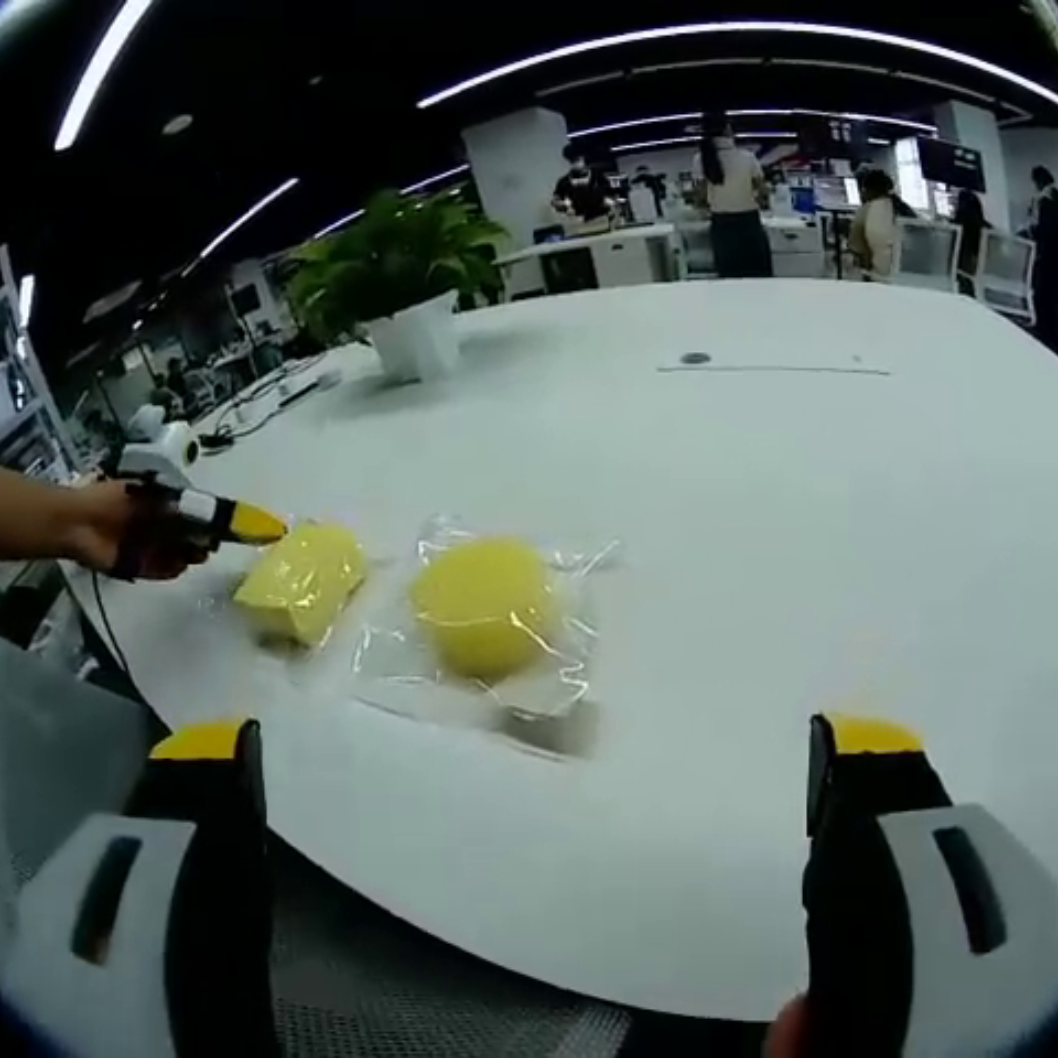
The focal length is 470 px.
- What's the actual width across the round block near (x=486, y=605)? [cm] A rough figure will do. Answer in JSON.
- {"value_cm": 8}
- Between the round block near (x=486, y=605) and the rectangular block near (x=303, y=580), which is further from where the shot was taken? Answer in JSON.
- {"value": "rectangular block"}
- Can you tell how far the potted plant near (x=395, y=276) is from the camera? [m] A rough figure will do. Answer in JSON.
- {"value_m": 0.62}
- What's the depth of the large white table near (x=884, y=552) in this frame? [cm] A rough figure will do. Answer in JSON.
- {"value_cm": 23}
